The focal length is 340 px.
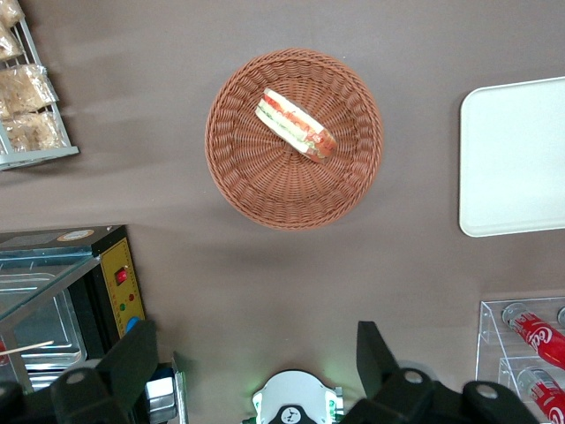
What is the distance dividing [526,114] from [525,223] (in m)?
0.198

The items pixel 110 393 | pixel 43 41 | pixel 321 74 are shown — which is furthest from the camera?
pixel 43 41

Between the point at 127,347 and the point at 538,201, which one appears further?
the point at 538,201

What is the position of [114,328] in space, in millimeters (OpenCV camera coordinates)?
(-309, 202, 617)

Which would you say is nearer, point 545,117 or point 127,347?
point 127,347

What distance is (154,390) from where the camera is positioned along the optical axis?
680mm

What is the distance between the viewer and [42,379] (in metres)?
0.624

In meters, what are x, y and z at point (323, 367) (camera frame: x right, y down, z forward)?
(0.085, 0.330, 0.750)

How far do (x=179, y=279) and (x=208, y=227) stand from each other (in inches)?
5.29

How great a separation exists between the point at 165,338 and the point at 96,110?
48.7 cm

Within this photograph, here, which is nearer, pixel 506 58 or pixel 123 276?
pixel 506 58

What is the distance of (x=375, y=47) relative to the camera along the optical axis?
1.853 ft

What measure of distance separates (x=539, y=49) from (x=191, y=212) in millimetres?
659

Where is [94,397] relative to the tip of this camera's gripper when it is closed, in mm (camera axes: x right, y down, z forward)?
(-41, -2, -69)

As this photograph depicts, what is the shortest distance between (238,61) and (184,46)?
0.095m

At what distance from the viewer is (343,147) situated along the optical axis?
0.600 metres

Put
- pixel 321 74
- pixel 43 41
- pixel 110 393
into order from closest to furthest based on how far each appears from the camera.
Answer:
pixel 110 393
pixel 321 74
pixel 43 41

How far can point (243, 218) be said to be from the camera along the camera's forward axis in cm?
66.2

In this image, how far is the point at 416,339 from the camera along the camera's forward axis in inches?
28.23

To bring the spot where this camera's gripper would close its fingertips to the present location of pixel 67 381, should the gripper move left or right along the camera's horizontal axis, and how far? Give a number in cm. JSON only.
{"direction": "left", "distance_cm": 5.3}

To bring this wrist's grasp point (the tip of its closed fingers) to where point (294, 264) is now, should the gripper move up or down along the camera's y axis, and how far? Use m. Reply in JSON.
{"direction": "down", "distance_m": 0.043}

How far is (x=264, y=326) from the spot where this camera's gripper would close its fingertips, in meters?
0.595

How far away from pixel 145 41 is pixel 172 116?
0.129 m

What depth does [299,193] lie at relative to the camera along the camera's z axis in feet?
2.056

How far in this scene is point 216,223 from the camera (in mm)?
669

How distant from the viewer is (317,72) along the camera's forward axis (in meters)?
0.549

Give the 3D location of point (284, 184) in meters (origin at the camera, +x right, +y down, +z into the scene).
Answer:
(0.000, -0.059, 0.625)
